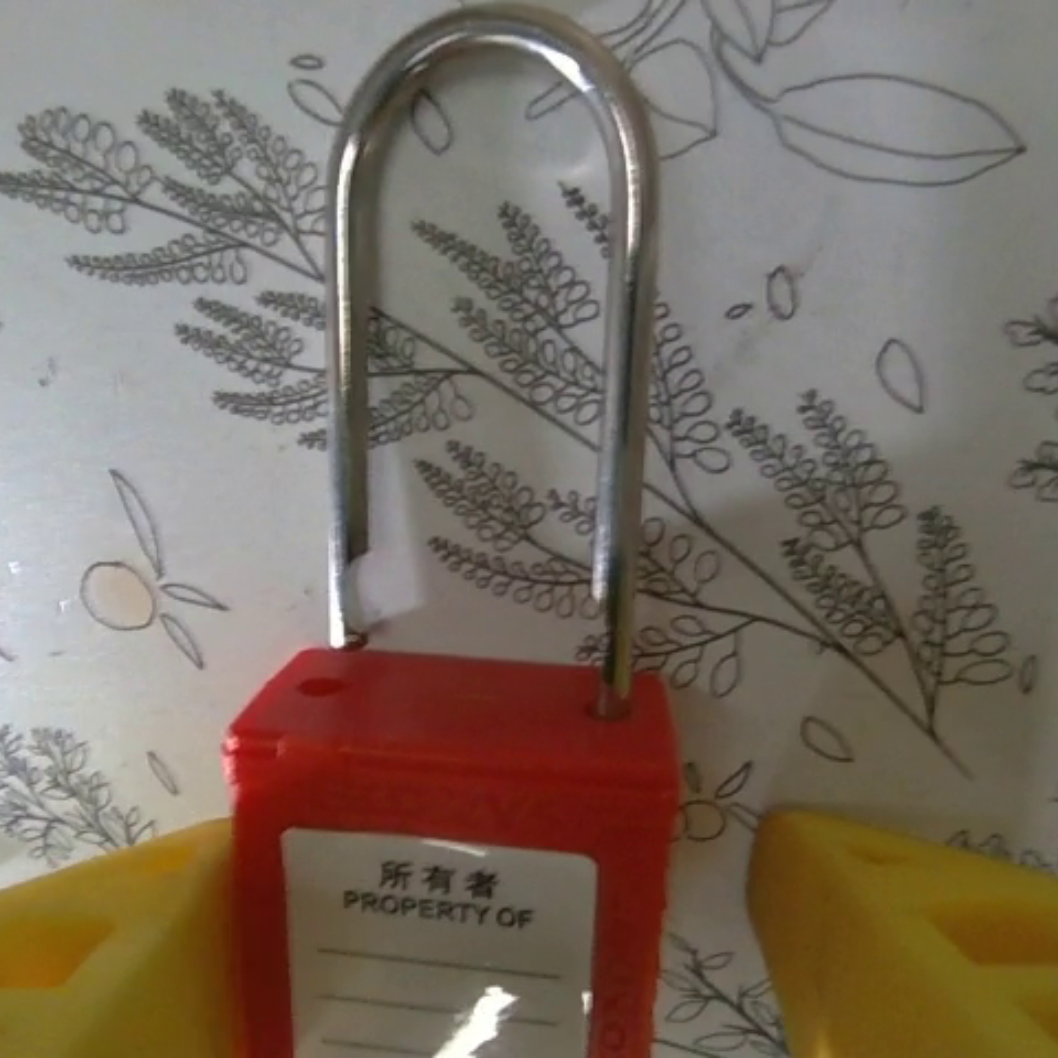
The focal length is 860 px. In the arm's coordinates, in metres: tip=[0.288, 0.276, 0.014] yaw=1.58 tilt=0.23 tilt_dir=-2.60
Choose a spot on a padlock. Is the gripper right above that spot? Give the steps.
Padlock: at (455, 821)
Where the gripper would land: (519, 856)
Error right in the image ≈ -0.004 m
Error up in the image ≈ 0.016 m
Image right, in the arm's axes = (cos(yaw), sin(yaw)) = (cos(1.58), sin(1.58)) = (-0.009, 1.000)
Image up, in the arm's axes = (-sin(yaw), cos(yaw)) = (-1.000, -0.009)
Move = error right * image right + error up * image up = -0.004 * (-0.009, 1.000) + 0.016 * (-1.000, -0.009) = (-0.016, -0.004) m
Target = tip + move = (0.288, 0.276) + (-0.016, -0.004) = (0.272, 0.272) m
Distance to move = sqrt((-0.016)^2 + (-0.004)^2) = 0.016 m
Lined up (within 0.02 m)? 0.016 < 0.02, so yes
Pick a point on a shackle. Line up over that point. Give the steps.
Shackle: at (574, 54)
Where the gripper would land: (519, 856)
Error right in the image ≈ 0.006 m
Error up in the image ≈ 0.079 m
Image right, in the arm's axes = (cos(yaw), sin(yaw)) = (cos(1.58), sin(1.58)) = (-0.009, 1.000)
Image up, in the arm's axes = (-sin(yaw), cos(yaw)) = (-1.000, -0.009)
Move = error right * image right + error up * image up = 0.006 * (-0.009, 1.000) + 0.079 * (-1.000, -0.009) = (-0.079, 0.005) m
Target = tip + move = (0.288, 0.276) + (-0.079, 0.005) = (0.209, 0.281) m
Distance to move = sqrt((-0.079)^2 + 0.005^2) = 0.079 m
Lined up before moving (within 0.02 m)? 0.079 >= 0.02, so no
